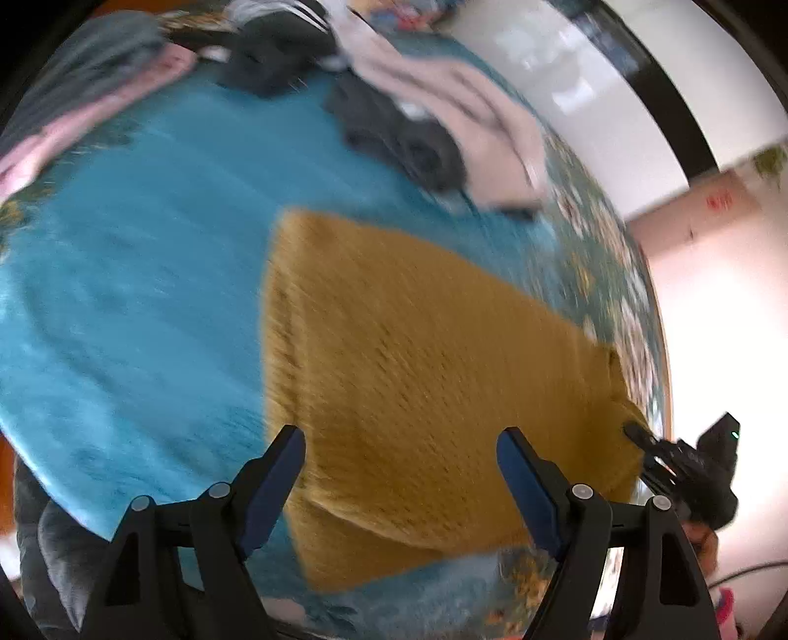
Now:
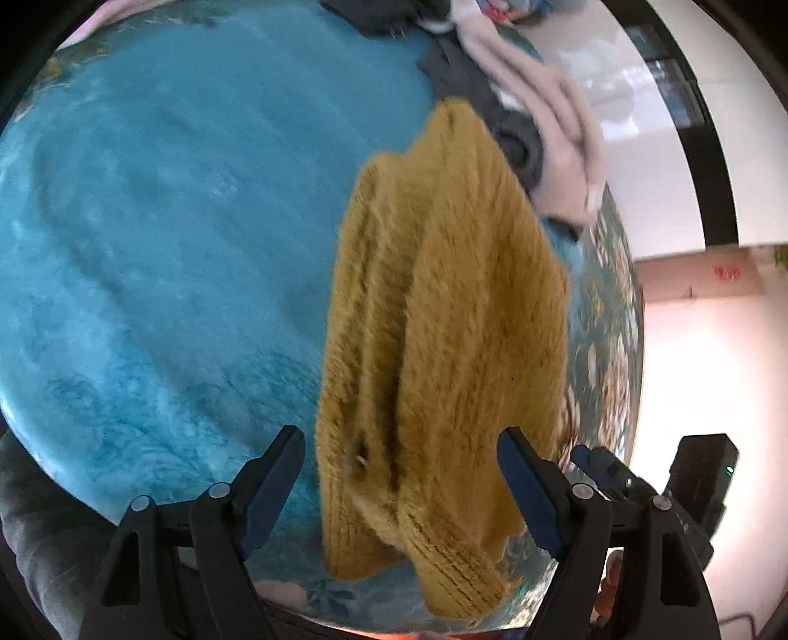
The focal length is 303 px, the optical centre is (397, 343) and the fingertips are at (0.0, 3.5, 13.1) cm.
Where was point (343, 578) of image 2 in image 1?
[322, 590]
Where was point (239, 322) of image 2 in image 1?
[194, 387]
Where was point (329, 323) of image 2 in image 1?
[263, 373]
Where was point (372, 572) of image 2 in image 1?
[353, 584]
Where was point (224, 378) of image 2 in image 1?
[191, 432]
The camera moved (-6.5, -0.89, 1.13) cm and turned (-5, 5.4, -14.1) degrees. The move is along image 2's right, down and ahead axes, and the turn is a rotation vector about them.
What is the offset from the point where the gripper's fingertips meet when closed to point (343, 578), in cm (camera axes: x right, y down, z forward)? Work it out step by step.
Same point in image 1: (322, 590)
Lens distortion: too large to triangulate
Depth by eye ≈ 13.3 cm
Right of the camera ≈ -3.1 cm
Down from the camera ≈ 13.5 cm
From the fingertips = (right, down, depth) − fingertips = (-3.1, 13.5, 13.3) − (0.0, 3.5, 13.1) = (-3.1, 10.0, 0.2) cm
Would the fingertips close on that exact spot? no
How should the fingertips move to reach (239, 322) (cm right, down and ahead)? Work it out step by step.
Same point in image 1: (194, 387)
Lens distortion: too large to triangulate
Depth by eye ≈ 13.3 cm
Right of the camera ≈ -7.8 cm
Down from the camera ≈ -1.1 cm
From the fingertips = (right, down, depth) − fingertips = (-7.8, -1.1, 13.3) − (0.0, 3.5, 13.1) = (-7.8, -4.6, 0.2) cm
Would the fingertips close on that exact spot? no
